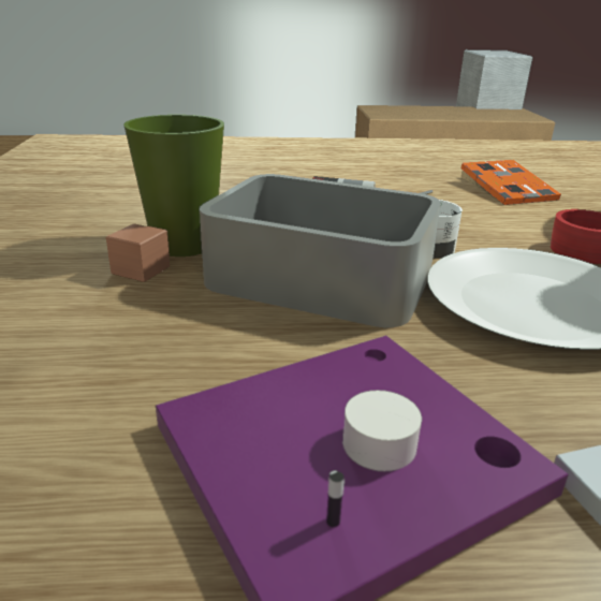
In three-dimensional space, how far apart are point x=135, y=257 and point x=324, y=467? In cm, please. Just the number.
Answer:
23.7
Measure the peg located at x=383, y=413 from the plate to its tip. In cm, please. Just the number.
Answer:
1.7
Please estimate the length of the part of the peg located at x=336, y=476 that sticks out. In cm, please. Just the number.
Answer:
2.3
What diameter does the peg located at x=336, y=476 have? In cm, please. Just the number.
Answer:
0.5
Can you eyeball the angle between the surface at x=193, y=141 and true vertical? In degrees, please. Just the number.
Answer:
7
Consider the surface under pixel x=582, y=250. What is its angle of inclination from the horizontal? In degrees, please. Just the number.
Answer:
85
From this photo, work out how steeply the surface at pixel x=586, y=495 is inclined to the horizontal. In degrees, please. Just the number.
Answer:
89
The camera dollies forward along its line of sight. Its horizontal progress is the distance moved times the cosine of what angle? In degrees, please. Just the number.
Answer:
28
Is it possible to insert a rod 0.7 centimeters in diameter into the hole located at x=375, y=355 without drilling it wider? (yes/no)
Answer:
Yes.
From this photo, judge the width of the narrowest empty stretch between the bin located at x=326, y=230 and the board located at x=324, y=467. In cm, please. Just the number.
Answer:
3.0
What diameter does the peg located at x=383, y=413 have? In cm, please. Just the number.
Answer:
3.3
